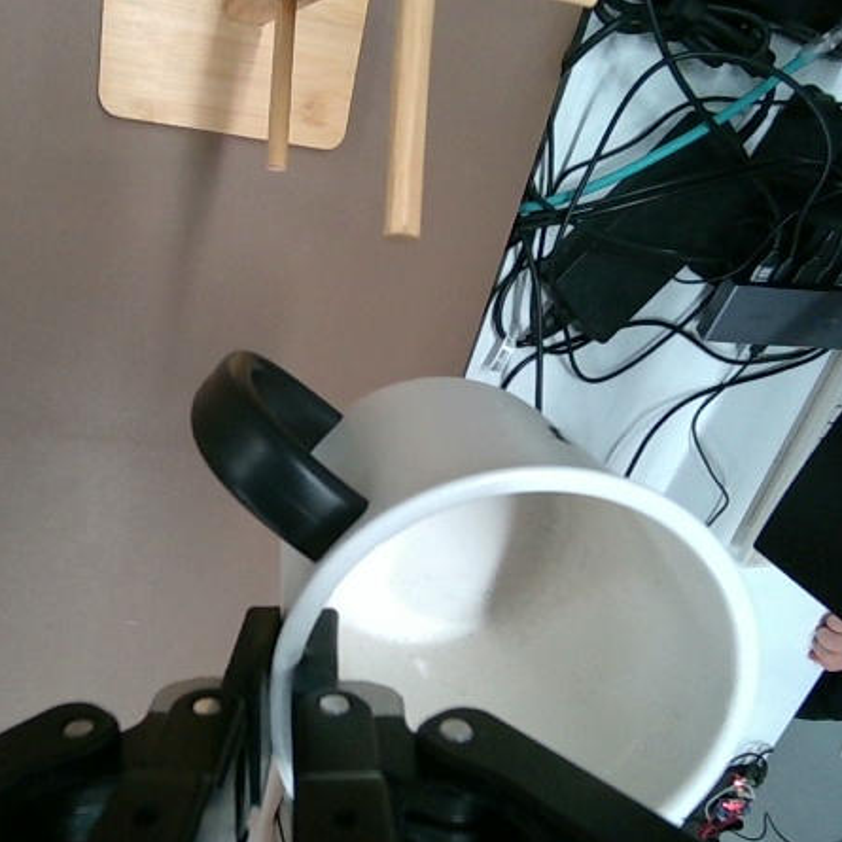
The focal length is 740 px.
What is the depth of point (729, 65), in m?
0.562
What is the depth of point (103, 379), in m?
0.533
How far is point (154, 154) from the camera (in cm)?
47.8
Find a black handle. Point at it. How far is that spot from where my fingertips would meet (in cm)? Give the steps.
Where the fingertips would meet: at (289, 677), depth: about 16.4 cm
Black handle: at (260, 421), depth: about 13.3 cm
Ahead = object depth - fingertip depth = 13.3 - 16.4 = -3.1 cm
Right of the fingertips: about -0.3 cm
Down from the fingertips: about -5.8 cm
Straight-line distance = sqrt(ahead^2 + right^2 + down^2) = sqrt((-3.1)^2 + (-0.3)^2 + (-5.8)^2) = 6.6 cm
